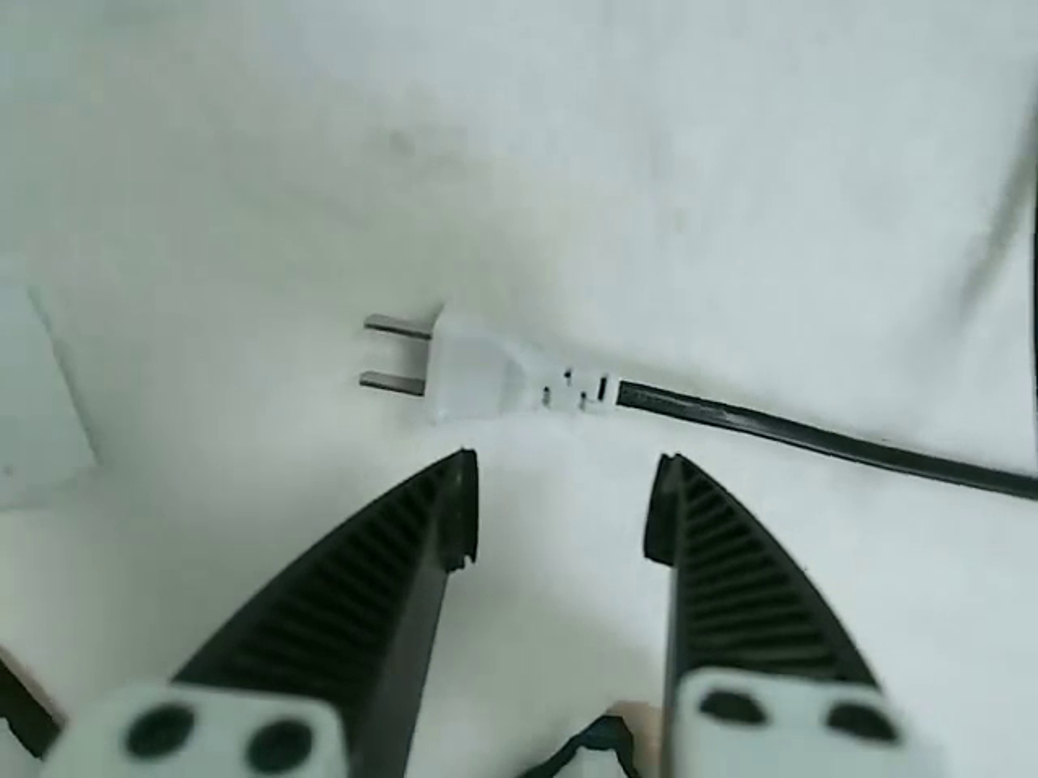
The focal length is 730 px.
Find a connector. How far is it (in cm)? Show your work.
Position in the image: (484, 371)
Endpoints: (486, 324), (491, 416)
Size in pixels = √((491 − 486)² + (416 − 324)²) = 92 px
Actual size ≈ 2.0 cm
Depth = focal length × actual size / size in pixels = 730 × 2.0 / 92 = 15.9 cm
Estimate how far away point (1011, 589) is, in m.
0.16
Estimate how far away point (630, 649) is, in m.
0.17
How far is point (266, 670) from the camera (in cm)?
8.3
